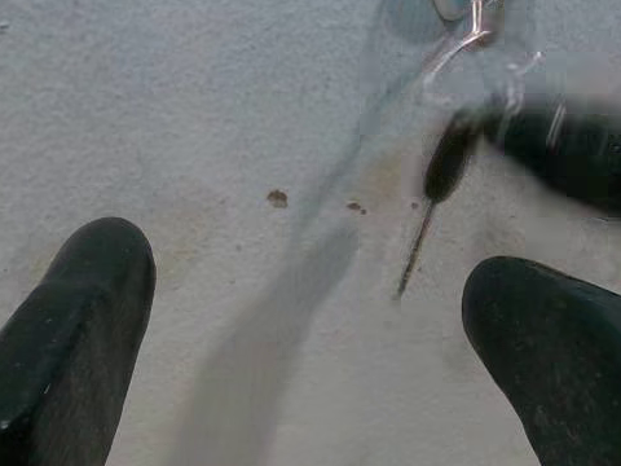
> What is the distance between the camera and the keys @ (431,193)? Give it in cm. Return JSON.
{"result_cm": 21.6}
> how far away is the surface at (326,388) from the camera in this shot
Give it in cm. Return JSON.
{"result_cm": 25.6}
> The surface at (369,322) and the surface at (326,388): distance? Give it in cm. Return JSON.
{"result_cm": 4.2}
> At what distance from the camera does the surface at (22,126) appear? Give it in cm. Return JSON.
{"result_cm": 15.9}
> Which one is deeper in the image, the surface at (207,14) or the surface at (615,163)? Return JSON.
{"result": "surface at (615,163)"}
> How far off is the surface at (369,322) from whoever took this picture? Give it in cm. Return JSON.
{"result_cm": 24.2}
